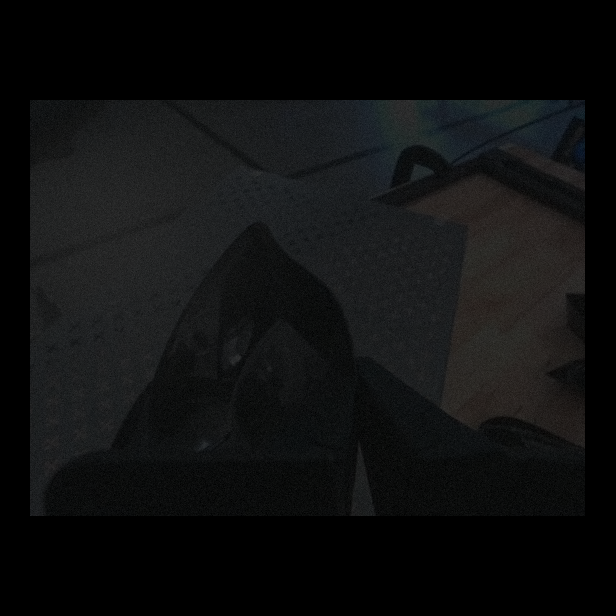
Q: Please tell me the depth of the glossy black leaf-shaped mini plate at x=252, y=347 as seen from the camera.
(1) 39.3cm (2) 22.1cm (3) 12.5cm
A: 3
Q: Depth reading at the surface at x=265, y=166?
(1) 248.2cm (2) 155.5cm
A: 1
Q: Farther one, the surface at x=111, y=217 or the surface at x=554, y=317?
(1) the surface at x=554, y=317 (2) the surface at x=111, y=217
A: 2
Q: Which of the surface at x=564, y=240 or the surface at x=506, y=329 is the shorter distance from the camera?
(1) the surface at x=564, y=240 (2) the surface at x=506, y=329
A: 2
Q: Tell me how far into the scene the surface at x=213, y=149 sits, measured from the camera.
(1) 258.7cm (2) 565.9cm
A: 1
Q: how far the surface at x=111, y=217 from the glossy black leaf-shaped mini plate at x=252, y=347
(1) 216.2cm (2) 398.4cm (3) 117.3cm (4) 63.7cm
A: 1
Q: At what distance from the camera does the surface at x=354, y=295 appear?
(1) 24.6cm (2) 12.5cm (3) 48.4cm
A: 1
